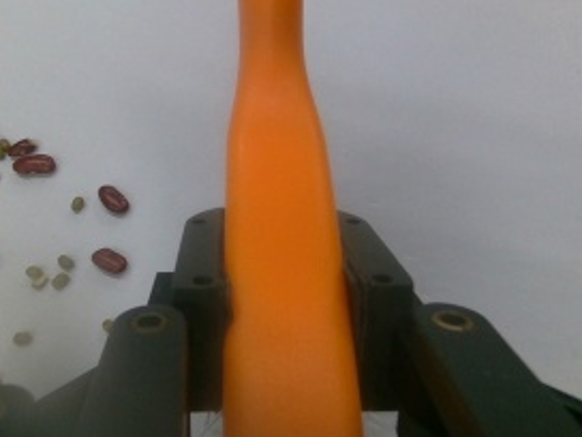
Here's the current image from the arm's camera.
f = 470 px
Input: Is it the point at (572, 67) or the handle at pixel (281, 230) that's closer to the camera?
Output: The handle at pixel (281, 230)
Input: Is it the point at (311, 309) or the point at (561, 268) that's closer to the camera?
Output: The point at (311, 309)
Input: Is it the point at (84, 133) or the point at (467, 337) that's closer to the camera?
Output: The point at (467, 337)
